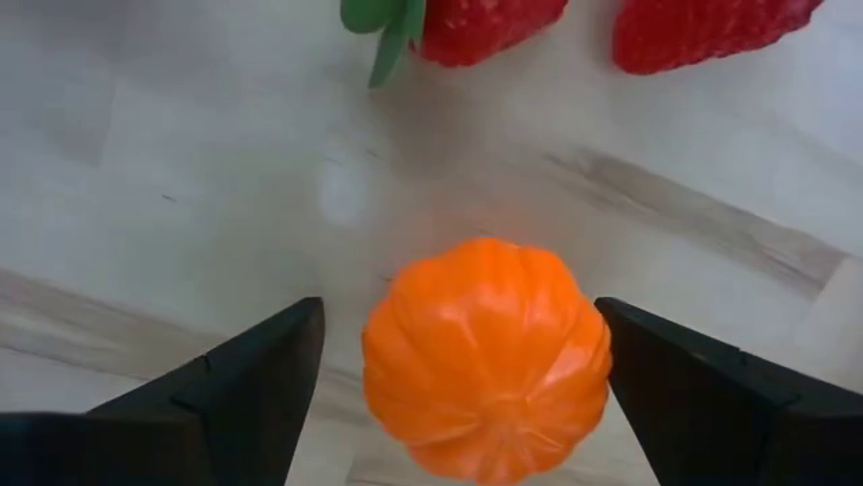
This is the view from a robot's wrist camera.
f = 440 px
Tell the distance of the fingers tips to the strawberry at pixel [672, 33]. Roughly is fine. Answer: Straight-line range from the fingertips to the strawberry at pixel [672, 33]: 7 centimetres.
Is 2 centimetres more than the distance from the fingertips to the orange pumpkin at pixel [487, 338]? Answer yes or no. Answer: no
